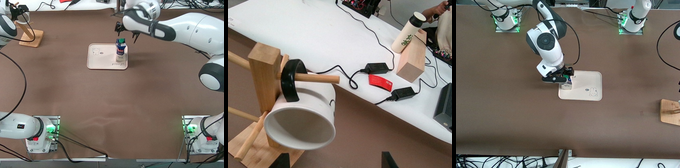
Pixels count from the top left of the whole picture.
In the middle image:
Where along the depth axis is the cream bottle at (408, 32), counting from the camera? 79.4 cm
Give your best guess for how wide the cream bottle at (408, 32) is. 6.5 cm
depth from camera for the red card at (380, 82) 69.6 cm
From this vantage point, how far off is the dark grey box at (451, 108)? 69.0 cm
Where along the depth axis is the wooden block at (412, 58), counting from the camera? 73.8 cm
